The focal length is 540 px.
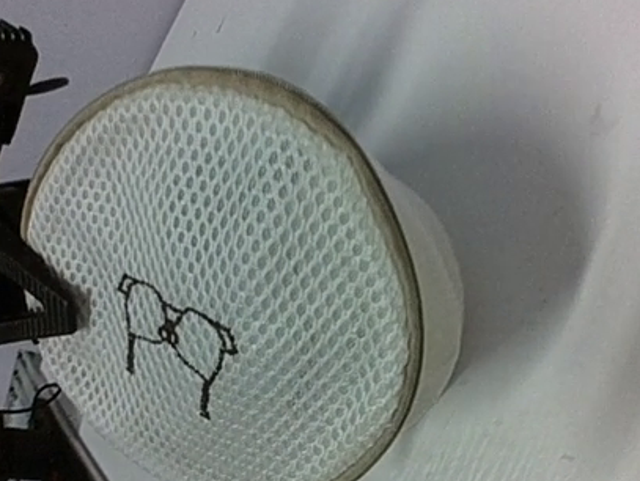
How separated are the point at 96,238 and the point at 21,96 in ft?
0.30

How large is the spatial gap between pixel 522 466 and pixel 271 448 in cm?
14.6

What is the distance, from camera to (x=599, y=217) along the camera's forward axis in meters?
0.25

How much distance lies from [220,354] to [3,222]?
12.7 centimetres

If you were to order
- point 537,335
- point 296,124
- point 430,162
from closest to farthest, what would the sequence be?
point 296,124, point 537,335, point 430,162

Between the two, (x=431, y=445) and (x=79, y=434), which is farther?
(x=79, y=434)

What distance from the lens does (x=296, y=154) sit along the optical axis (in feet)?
0.48

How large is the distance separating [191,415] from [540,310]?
0.18 meters

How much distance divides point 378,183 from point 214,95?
2.15 inches

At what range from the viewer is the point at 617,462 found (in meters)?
0.21

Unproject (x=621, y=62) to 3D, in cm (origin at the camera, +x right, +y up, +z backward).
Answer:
(17.0, 10.6, -26.5)

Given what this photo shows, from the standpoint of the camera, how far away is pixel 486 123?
31.8 cm

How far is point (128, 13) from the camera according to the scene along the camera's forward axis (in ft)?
2.30

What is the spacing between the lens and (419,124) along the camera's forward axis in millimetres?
354

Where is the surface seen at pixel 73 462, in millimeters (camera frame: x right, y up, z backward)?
(-285, -246, -536)

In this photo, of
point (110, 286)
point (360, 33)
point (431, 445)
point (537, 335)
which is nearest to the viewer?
point (110, 286)

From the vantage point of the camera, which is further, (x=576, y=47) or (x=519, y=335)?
(x=576, y=47)

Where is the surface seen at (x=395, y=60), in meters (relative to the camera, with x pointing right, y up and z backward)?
(0.055, 0.136, -0.390)

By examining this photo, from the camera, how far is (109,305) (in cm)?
18.4

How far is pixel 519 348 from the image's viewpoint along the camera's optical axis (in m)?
0.26

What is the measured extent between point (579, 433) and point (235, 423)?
0.17 meters

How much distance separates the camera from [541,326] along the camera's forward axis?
0.26 metres

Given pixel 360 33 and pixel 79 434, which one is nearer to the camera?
pixel 360 33
